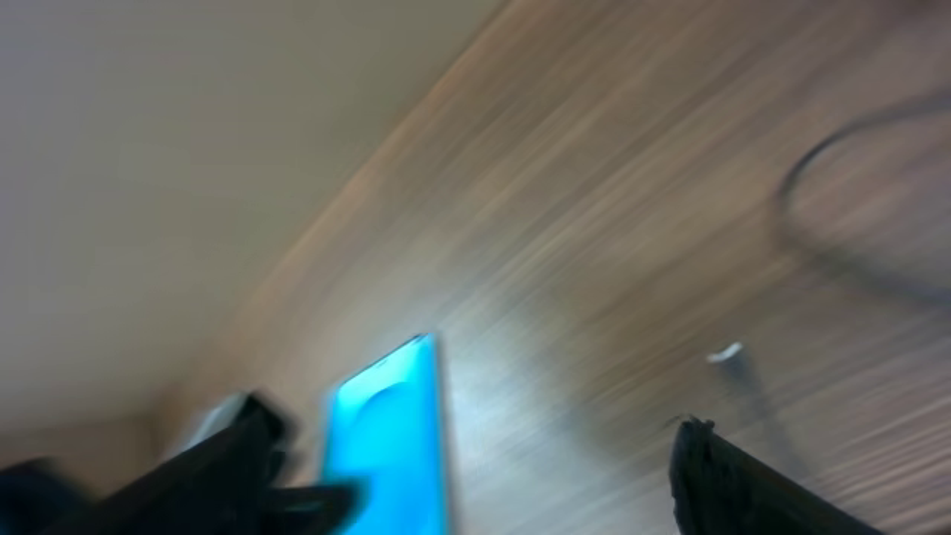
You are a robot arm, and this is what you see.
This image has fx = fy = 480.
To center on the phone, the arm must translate left.
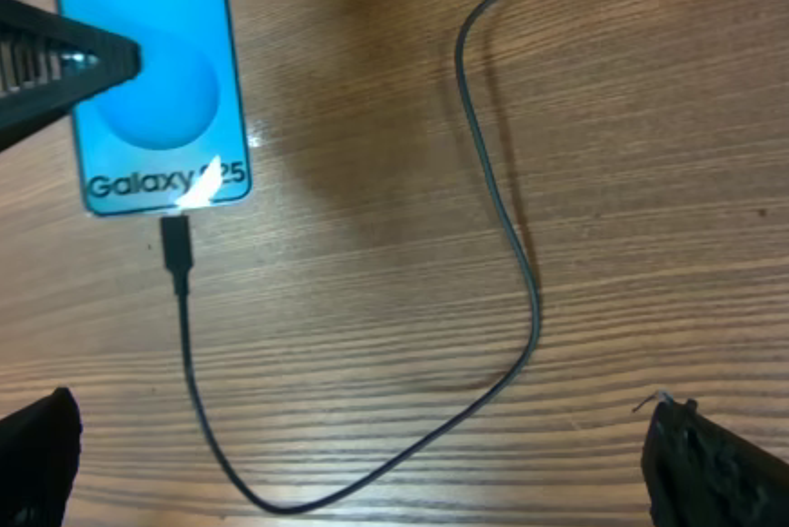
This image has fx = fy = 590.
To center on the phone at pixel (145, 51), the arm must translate left.
